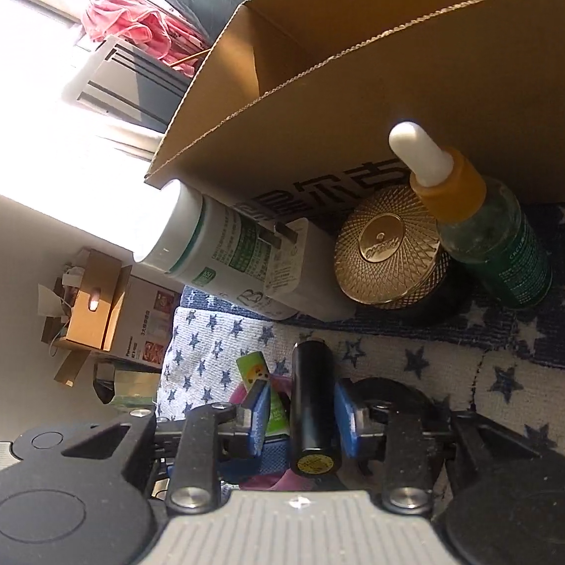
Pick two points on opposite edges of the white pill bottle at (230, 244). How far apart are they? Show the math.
Actual span ≈ 5.2 cm
Edge pixels: (209, 293), (244, 216)
Apparent span = sqrt((244 - 209)^2 + (293 - 216)^2) = 85 px
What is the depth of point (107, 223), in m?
1.03
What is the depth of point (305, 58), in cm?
34.0
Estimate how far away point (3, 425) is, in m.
1.24
